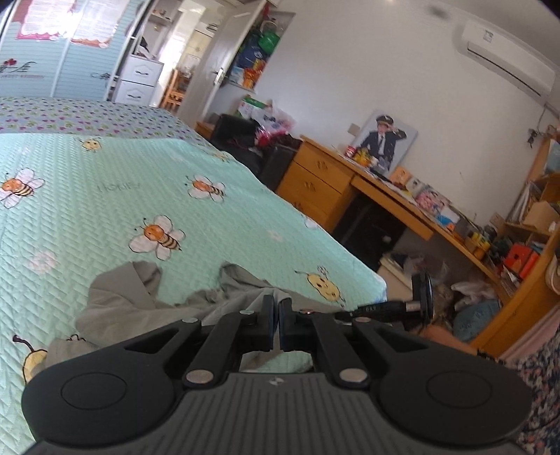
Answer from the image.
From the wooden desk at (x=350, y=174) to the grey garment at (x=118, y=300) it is five feet.
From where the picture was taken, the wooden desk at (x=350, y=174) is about five feet away.
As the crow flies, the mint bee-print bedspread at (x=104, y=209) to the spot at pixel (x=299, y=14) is nine feet.
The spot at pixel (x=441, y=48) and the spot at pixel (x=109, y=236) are eight feet apart.
